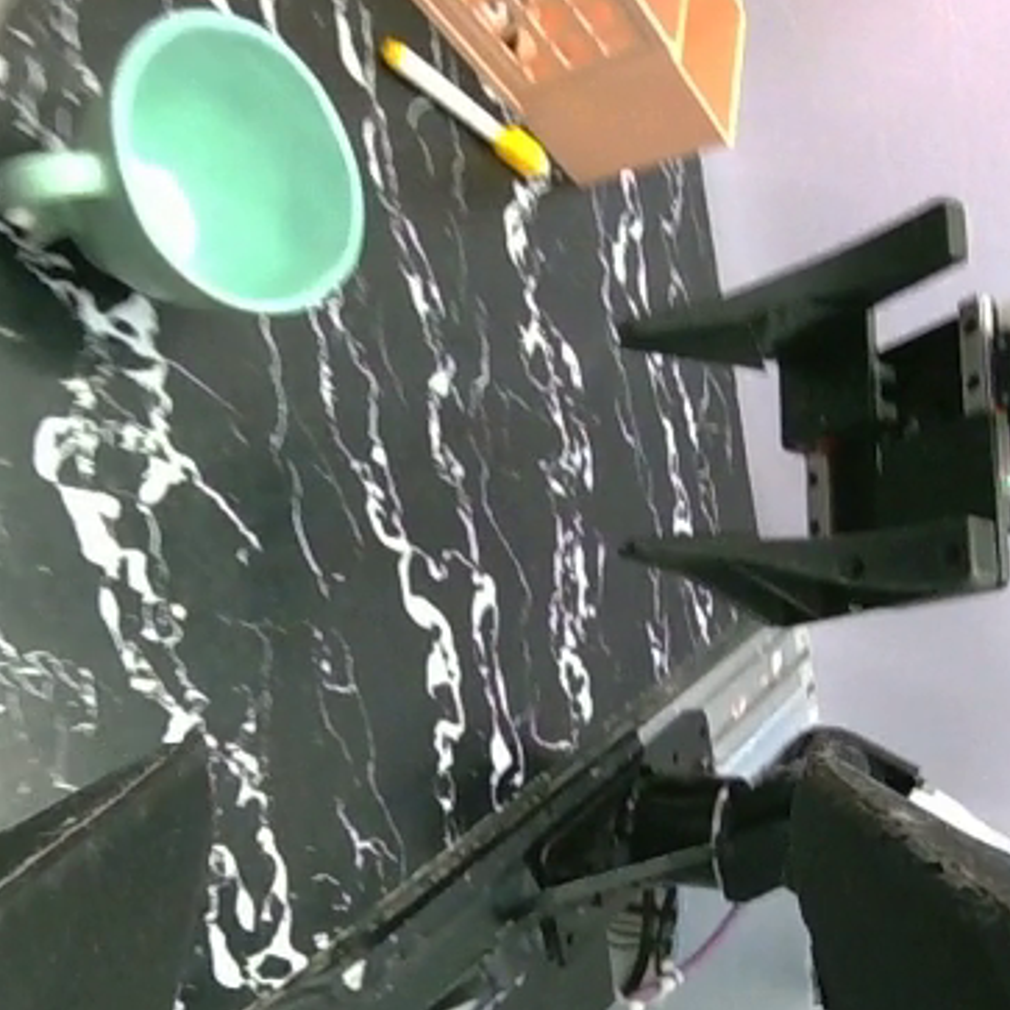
(1) How wide does the teal cup measure?
[1] 6.8 in
[2] 3.2 in
Solution: 2
(2) Of the teal cup and the dish rack, which is a longer way from the camera?
[1] the dish rack
[2] the teal cup
Solution: 1
(3) Give an estimate of the distance between the dish rack seen at [613, 51] and the white marker seen at [513, 146].
[1] 4.7 in
[2] 2.5 in
[3] 9.1 in
[4] 17.4 in
Solution: 2
